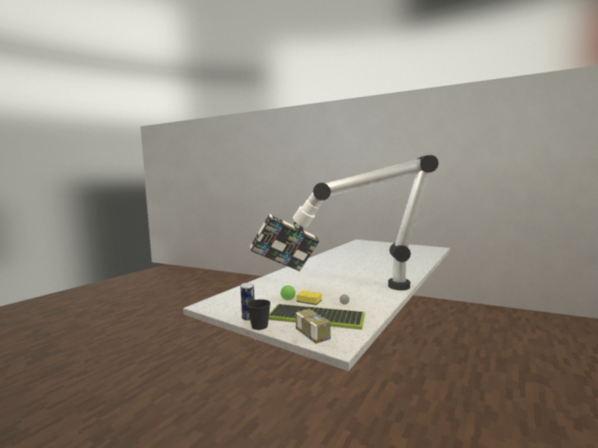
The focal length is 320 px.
[request] Next: the box located at (284, 243) or the can located at (246, 298), which is closer to the camera? Reply in plain English.
[reply] Of the box located at (284, 243) and the can located at (246, 298), the shallower in depth is the can.
[request] Could you figure out which of the sponge located at (309, 297) and pixel (473, 444) is farther away? Reply in plain English.
[reply] As for the sponge located at (309, 297) and pixel (473, 444), the farther away is pixel (473, 444).
[request] Please report the distance between the lens and the keyboard located at (330, 313). Answer in m. Reply in plain English.
[reply] From where the picture was taken, the keyboard located at (330, 313) is about 1.20 m away.
